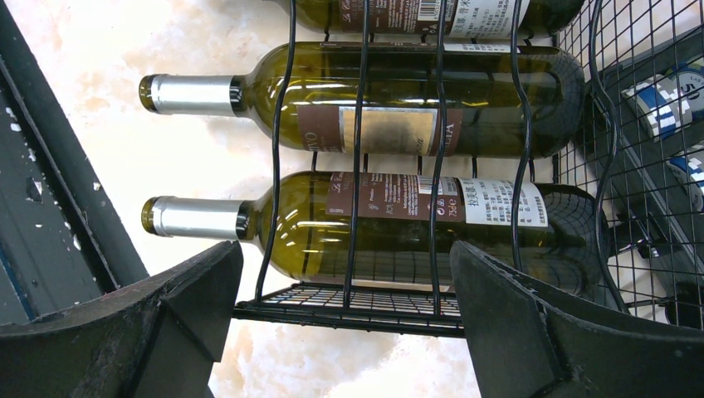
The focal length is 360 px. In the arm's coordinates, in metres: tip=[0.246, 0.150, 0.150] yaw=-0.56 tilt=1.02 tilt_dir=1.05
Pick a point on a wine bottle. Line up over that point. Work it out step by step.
Wine bottle: at (402, 128)
Spot straight below the gripper: (348, 251)
Offset right in the picture ~ 0.032 m
Offset up in the picture ~ 0.078 m
Picture right, in the arm's axes = (cos(yaw), sin(yaw)) = (cos(-0.56), sin(-0.56)) = (0.847, -0.531)
Picture up, in the arm's axes = (-sin(yaw), cos(yaw)) = (0.531, 0.847)
Move = offset right * picture right + offset up * picture up = 0.032 * (0.847, -0.531) + 0.078 * (0.531, 0.847) = (0.069, 0.049) m
Target = tip + move = (0.246, 0.150) + (0.069, 0.049) = (0.315, 0.199) m
Distance to move = sqrt(0.069**2 + 0.049**2) = 0.085 m
Lined up already (within 0.02 m)? 0.085 >= 0.02, so no
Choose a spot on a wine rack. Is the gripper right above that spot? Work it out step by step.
Wine rack: at (653, 232)
Spot straight below the gripper: (348, 251)
Offset right in the picture ~ 0.192 m
Offset up in the picture ~ 0.013 m
Picture right, in the arm's axes = (cos(yaw), sin(yaw)) = (cos(-0.56), sin(-0.56)) = (0.847, -0.531)
Picture up, in the arm's axes = (-sin(yaw), cos(yaw)) = (0.531, 0.847)
Move = offset right * picture right + offset up * picture up = 0.192 * (0.847, -0.531) + 0.013 * (0.531, 0.847) = (0.170, -0.091) m
Target = tip + move = (0.246, 0.150) + (0.170, -0.091) = (0.416, 0.059) m
Distance to move = sqrt(0.170**2 + (-0.091)**2) = 0.193 m
Lined up (within 0.02 m)? 0.193 >= 0.02, so no
